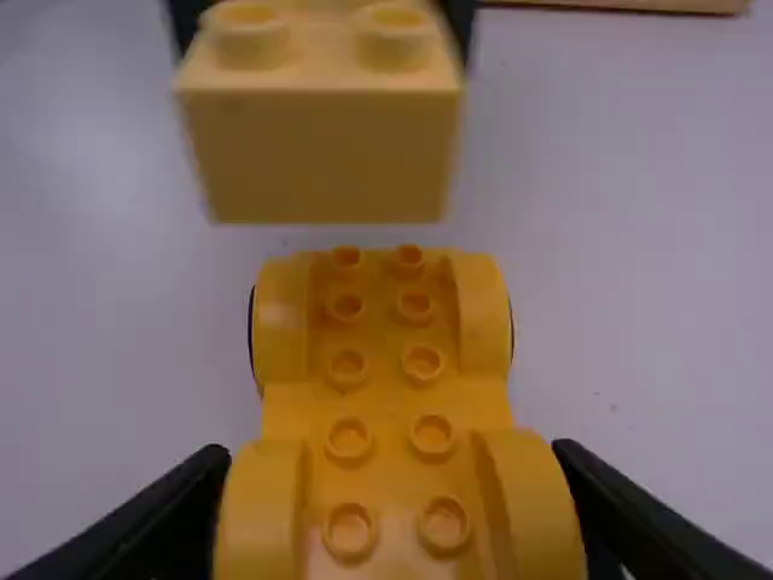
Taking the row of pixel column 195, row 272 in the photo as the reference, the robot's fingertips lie below it.
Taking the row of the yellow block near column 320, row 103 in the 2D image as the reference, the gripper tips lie below it.
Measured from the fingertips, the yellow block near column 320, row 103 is 70mm away.
